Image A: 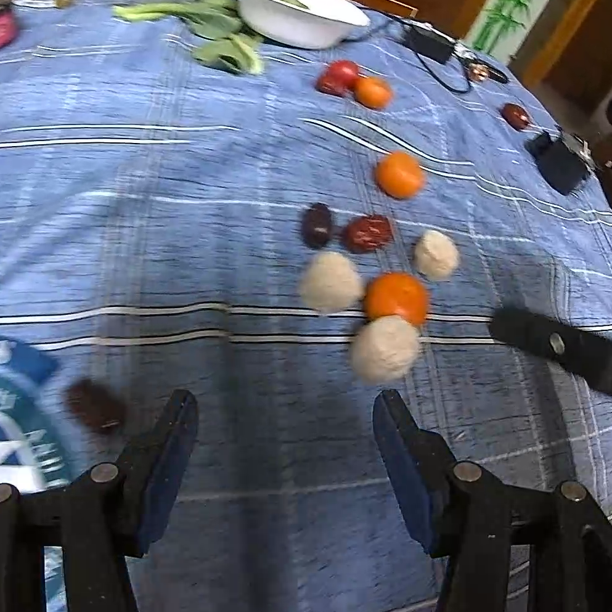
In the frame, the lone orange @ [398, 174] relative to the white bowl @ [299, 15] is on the right.
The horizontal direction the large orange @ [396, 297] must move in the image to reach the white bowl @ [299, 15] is left.
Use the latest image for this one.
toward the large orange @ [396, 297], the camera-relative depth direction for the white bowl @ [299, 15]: closer
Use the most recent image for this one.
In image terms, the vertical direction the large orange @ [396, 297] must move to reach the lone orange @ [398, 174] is up.
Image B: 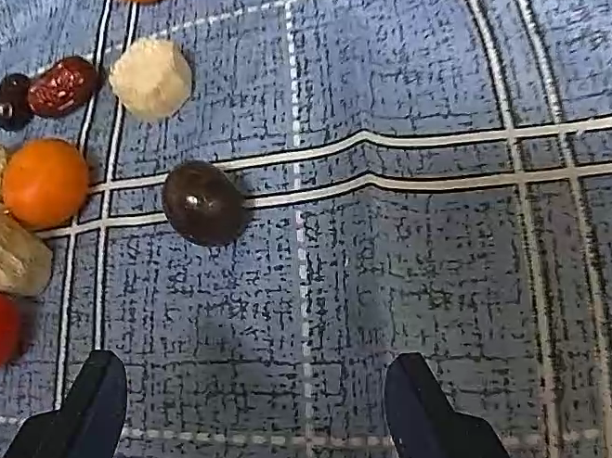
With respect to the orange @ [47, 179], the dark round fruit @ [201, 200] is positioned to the right in the frame.
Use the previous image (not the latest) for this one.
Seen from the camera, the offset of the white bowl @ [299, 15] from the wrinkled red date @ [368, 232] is 3 cm left, 22 cm up and 7 cm forward.
